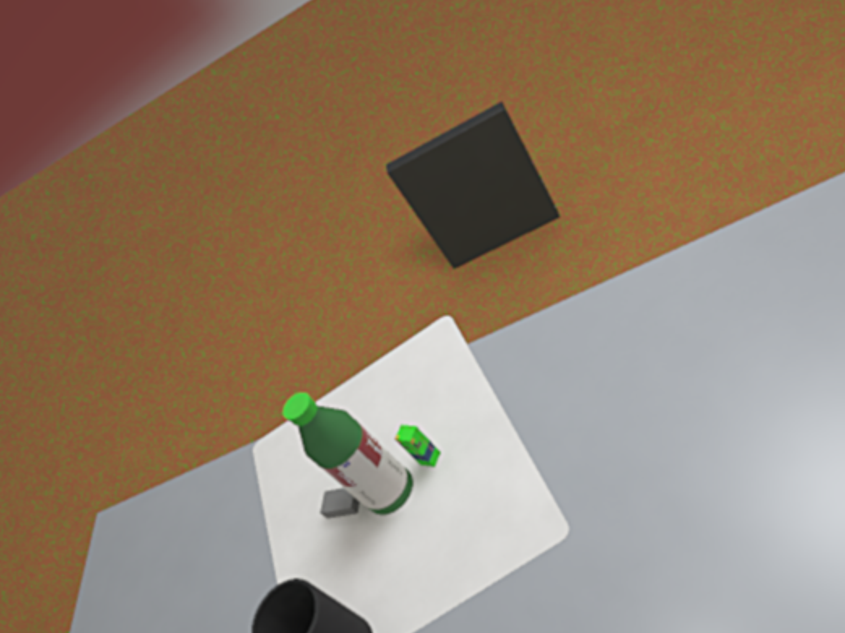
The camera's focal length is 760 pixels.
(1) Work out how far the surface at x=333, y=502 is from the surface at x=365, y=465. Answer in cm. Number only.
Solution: 11.1
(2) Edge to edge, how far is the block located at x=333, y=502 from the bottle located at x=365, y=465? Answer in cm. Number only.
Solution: 0.8
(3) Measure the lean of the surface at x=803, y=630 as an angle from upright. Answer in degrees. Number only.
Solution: 90
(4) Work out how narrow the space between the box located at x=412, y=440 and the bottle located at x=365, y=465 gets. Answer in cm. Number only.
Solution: 1.3
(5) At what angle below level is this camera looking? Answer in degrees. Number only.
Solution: 39
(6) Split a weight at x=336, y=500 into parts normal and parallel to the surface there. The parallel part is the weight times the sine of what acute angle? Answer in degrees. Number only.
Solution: 1
